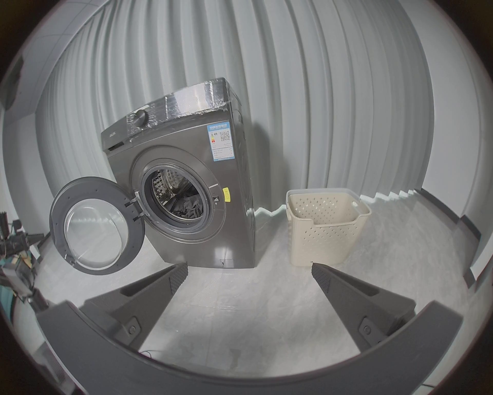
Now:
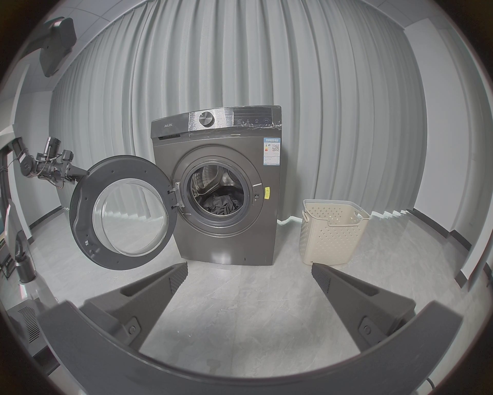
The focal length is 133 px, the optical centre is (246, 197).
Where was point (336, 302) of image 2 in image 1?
on the gripper
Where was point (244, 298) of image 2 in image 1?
[221, 306]
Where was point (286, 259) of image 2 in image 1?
[271, 259]
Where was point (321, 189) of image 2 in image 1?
[314, 173]
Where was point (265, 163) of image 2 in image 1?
[215, 158]
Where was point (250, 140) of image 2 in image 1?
[192, 132]
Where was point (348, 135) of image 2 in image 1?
[342, 107]
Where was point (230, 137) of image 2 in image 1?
[170, 134]
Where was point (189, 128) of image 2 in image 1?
[128, 133]
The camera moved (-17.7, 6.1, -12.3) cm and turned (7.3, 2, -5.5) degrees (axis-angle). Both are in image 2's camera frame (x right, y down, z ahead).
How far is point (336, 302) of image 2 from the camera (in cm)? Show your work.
In image 1: it moves with the camera, so can't triangulate
Estimated depth ≈ 6.2 cm
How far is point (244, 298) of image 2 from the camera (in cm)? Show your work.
In image 1: (221, 306)
Lens distortion: too large to triangulate
Estimated depth ≈ 57.2 cm
